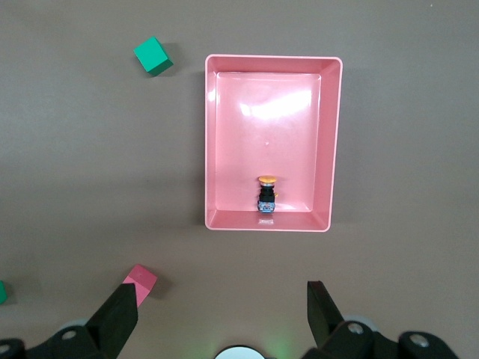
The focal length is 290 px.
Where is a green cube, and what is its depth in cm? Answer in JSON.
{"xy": [150, 52], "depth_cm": 55.0}
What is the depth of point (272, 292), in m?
0.693
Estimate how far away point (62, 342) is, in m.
0.099
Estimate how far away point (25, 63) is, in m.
0.596
